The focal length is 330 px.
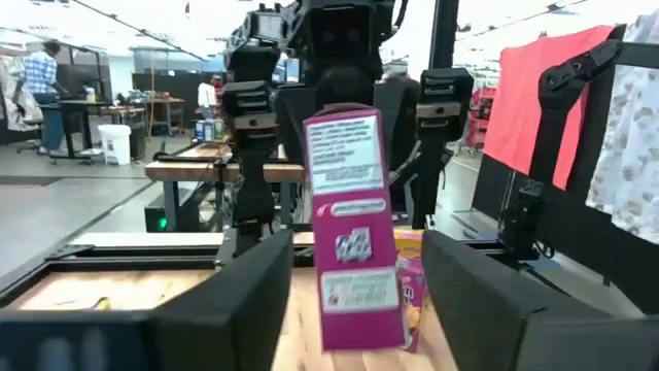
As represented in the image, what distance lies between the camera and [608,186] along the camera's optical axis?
2391 millimetres

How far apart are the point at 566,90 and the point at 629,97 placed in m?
2.24

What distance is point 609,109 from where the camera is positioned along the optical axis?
2433mm

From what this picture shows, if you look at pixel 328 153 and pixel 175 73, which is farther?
pixel 175 73

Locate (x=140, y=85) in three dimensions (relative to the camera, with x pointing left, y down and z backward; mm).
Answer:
(2776, -1502, -4802)

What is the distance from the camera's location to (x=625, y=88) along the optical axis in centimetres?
225.7

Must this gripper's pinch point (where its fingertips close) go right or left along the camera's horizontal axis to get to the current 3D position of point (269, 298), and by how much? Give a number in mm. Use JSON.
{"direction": "left", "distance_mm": 25}

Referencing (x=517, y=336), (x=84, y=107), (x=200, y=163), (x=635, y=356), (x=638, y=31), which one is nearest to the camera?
(x=635, y=356)

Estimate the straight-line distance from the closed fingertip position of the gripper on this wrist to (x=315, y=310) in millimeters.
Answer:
476

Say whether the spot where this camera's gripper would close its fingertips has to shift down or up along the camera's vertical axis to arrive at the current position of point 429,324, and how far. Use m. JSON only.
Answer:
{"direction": "down", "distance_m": 0.195}

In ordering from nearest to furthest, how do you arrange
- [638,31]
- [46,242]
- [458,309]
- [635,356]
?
[635,356] → [458,309] → [638,31] → [46,242]

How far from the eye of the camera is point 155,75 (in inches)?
189.07

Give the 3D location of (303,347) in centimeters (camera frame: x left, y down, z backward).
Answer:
(4.0, 22.2, -46.5)

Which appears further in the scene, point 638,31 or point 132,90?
point 132,90

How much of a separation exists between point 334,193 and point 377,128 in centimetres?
3.3

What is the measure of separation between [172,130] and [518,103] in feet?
15.14

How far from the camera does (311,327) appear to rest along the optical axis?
510 millimetres

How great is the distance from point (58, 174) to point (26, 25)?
2.02 meters

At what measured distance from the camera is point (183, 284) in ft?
1.99

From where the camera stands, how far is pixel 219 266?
2.089 feet

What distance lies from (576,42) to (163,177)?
3128 mm

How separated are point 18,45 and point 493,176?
610.2 cm

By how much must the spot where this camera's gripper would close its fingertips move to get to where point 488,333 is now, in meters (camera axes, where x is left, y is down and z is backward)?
(-0.023, 0.012, 0.039)

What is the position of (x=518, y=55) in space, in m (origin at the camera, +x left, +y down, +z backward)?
(-1.833, -1.310, -3.248)

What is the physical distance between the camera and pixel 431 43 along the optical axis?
0.61 m

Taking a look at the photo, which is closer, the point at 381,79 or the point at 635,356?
the point at 635,356

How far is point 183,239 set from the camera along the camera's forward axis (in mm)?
782
